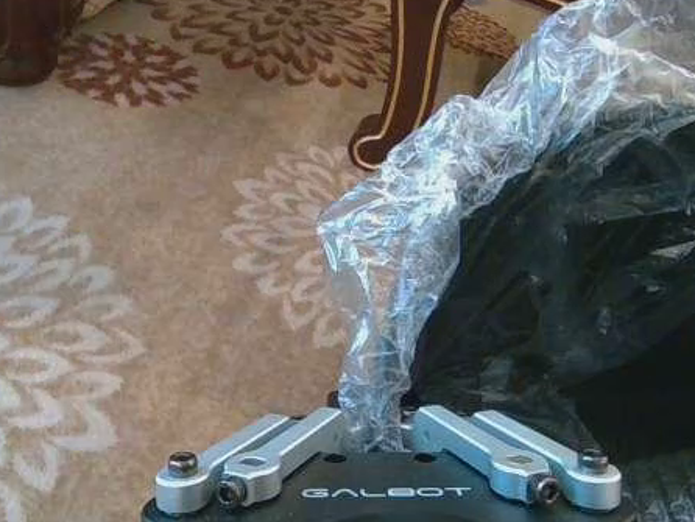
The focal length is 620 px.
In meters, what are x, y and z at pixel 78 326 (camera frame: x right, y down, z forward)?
(-0.269, 0.066, 0.608)

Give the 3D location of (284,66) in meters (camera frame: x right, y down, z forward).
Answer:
(-0.114, -0.351, 1.101)

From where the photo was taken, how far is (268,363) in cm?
63.9

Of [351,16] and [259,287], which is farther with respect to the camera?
[351,16]

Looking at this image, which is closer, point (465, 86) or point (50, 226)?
point (50, 226)

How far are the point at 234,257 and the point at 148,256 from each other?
0.324 ft

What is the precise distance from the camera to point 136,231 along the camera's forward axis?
720 millimetres

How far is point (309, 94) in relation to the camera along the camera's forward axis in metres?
1.058

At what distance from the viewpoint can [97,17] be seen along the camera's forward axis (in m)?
1.038

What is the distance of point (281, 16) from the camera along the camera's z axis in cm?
124.5

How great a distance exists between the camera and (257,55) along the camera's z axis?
3.629 feet

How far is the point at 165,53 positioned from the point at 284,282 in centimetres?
53.0

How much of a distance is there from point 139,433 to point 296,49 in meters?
0.837

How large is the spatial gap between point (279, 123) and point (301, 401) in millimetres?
502

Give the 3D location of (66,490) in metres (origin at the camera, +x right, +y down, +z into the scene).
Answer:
(-0.230, 0.188, 0.496)

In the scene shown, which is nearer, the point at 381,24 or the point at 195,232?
the point at 195,232

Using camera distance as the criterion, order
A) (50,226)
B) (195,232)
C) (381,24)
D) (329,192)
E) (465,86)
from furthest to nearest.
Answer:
(381,24), (465,86), (329,192), (195,232), (50,226)

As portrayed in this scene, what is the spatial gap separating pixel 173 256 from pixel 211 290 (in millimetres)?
65

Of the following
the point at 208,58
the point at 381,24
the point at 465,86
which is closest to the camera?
the point at 208,58

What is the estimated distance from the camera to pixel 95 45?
3.208ft

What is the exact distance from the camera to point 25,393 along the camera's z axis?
1.784 ft

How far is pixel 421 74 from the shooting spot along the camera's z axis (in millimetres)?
834

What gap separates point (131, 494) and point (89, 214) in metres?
0.350
